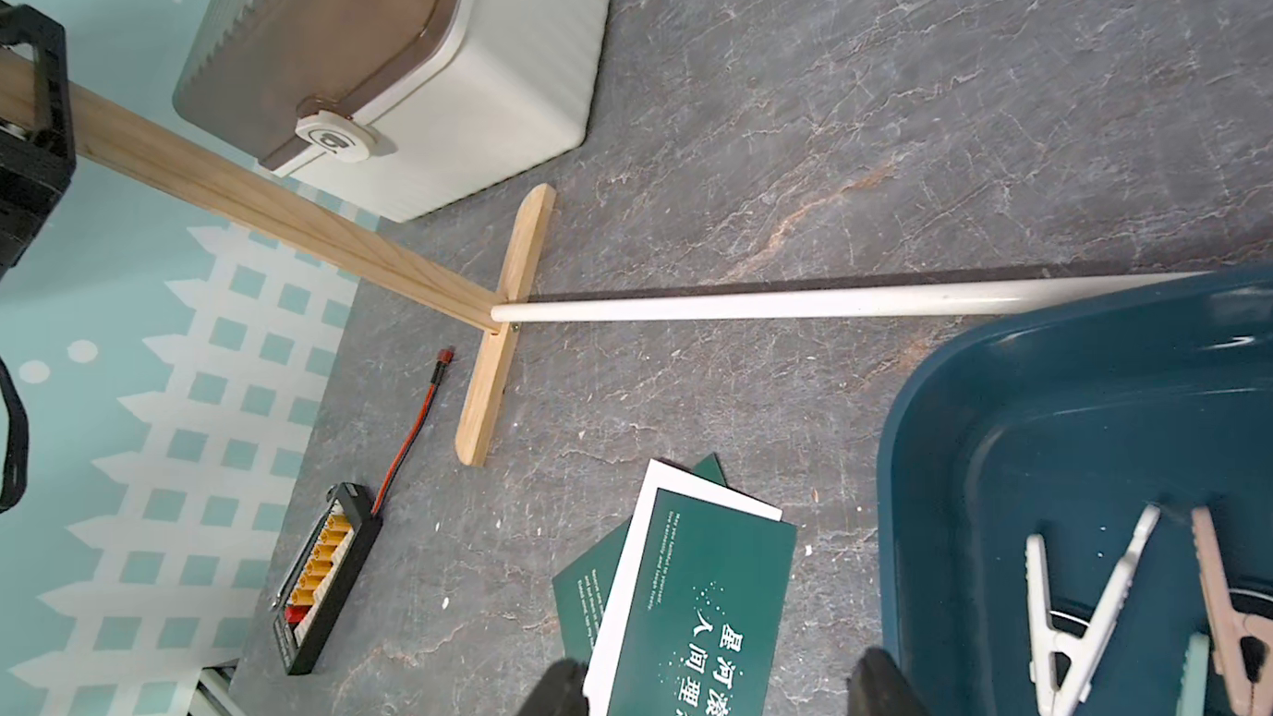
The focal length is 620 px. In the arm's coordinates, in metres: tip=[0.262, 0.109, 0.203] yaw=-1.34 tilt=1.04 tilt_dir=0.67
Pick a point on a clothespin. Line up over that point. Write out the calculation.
Clothespin: pixel (1060, 697)
Where the gripper would land: (1017, 687)
Offset right in the picture ≈ 0.015 m
Offset up in the picture ≈ -0.003 m
Picture right, in the arm's axes = (cos(yaw), sin(yaw)) = (cos(-1.34), sin(-1.34)) = (0.229, -0.973)
Picture up, in the arm's axes = (-sin(yaw), cos(yaw)) = (0.973, 0.229)
Move = offset right × picture right + offset up × picture up = 0.015 × (0.229, -0.973) + (-0.003) × (0.973, 0.229) = (0.001, -0.015) m
Target = tip + move = (0.262, 0.109) + (0.001, -0.015) = (0.263, 0.094) m
Distance to move = √(0.001² + (-0.015)²) = 0.015 m
Lined up already (within 0.02 m)? 0.015 < 0.02, so yes
